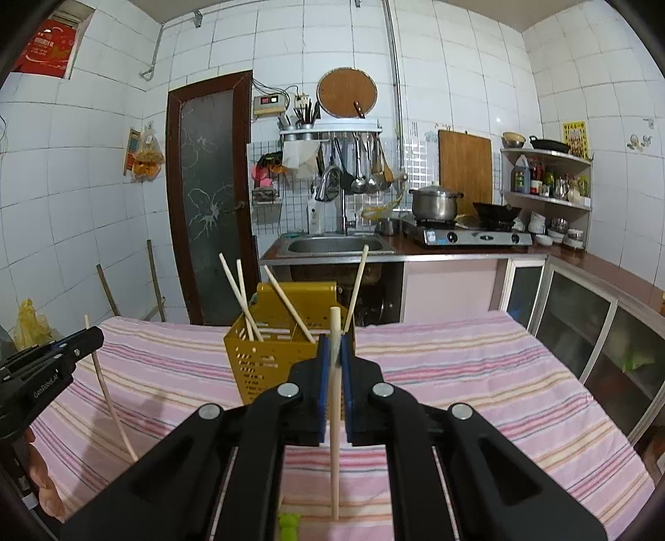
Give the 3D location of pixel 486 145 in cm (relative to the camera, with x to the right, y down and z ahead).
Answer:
(108.4, -90.3, 140.8)

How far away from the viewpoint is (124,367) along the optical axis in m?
0.350

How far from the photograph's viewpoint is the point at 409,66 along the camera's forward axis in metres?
1.245

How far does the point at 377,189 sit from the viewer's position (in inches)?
57.19

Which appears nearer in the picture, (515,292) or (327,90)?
(515,292)

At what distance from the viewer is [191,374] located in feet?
1.217

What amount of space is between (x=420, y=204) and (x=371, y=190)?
1.136 feet

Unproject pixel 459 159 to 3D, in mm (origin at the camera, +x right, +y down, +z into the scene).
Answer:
(843, -761, 1439)

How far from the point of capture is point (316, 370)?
89 mm

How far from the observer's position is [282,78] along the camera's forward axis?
1.259m

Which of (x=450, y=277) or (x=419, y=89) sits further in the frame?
(x=419, y=89)

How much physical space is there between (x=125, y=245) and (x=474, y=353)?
1.908 metres

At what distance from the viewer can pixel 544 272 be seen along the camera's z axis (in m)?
1.105

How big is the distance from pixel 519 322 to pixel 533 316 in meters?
0.115

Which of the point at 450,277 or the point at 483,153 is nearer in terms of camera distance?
the point at 450,277

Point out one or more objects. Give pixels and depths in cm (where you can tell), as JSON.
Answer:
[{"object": "sink", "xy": [334, 245]}, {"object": "pot", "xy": [434, 204], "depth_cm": 116.1}]

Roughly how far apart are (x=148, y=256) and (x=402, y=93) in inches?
83.64

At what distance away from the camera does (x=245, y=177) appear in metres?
1.476
